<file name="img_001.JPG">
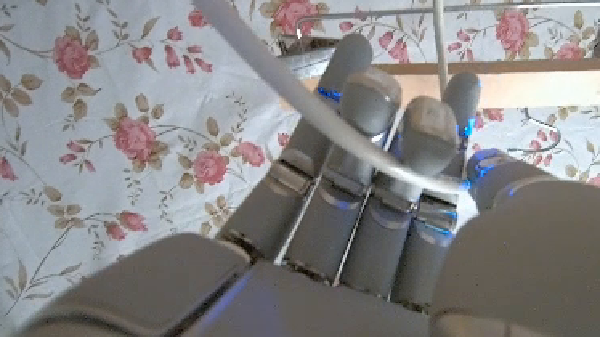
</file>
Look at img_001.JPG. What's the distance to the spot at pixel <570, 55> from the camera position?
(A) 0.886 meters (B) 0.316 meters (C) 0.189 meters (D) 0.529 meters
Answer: D
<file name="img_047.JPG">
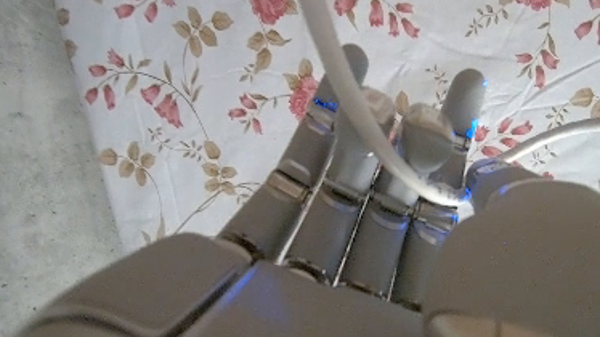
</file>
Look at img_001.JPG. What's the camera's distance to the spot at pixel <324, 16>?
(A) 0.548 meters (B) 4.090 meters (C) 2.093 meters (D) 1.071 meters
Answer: A
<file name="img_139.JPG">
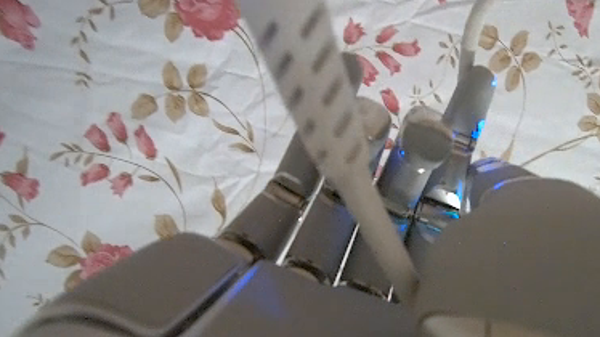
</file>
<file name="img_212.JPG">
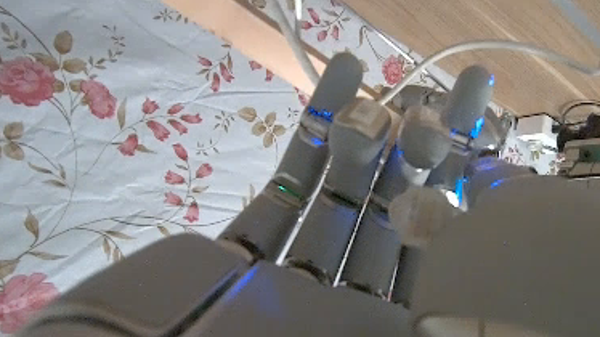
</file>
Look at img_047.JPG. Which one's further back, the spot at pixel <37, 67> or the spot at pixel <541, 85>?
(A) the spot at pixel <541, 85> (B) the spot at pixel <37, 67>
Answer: B
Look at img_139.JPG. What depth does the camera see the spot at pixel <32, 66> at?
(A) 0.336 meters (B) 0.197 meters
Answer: A
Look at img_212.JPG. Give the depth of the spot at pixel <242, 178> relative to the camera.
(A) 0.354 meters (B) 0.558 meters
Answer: B
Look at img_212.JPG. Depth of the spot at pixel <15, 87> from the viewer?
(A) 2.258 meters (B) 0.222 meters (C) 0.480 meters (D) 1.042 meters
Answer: C
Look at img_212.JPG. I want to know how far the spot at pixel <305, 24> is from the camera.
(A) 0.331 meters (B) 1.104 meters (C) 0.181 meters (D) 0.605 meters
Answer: D
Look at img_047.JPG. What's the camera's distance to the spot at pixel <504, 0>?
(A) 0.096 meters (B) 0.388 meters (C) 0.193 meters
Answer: B
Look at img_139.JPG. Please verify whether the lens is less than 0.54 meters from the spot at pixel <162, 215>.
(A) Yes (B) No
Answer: A
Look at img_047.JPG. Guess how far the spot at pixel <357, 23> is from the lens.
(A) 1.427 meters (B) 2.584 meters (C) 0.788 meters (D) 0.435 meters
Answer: D
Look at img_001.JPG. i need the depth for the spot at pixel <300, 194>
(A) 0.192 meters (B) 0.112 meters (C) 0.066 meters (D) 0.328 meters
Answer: B
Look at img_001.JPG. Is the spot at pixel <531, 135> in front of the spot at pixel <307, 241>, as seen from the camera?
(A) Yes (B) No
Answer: B
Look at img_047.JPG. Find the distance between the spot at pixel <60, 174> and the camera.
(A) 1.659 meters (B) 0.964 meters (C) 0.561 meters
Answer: C
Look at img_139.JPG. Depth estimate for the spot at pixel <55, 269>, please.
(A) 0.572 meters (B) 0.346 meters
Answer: B
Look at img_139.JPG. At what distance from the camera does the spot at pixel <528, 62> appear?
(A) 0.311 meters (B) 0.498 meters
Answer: A
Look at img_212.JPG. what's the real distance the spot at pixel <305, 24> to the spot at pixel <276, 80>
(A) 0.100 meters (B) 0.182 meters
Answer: A
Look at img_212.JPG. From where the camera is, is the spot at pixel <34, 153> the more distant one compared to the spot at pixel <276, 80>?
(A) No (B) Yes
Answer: A
